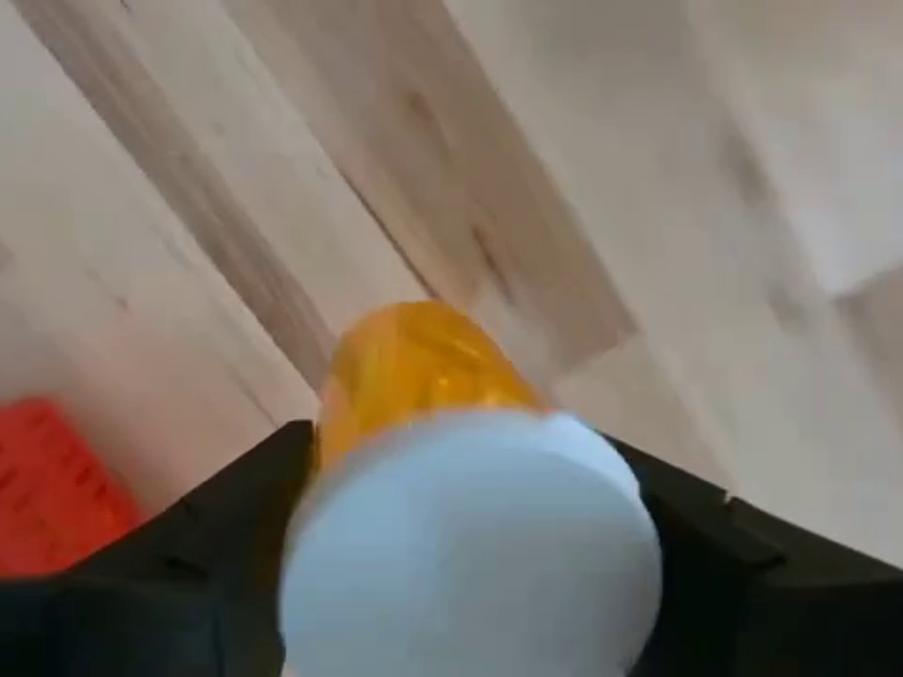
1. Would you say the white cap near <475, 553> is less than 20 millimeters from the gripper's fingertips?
No
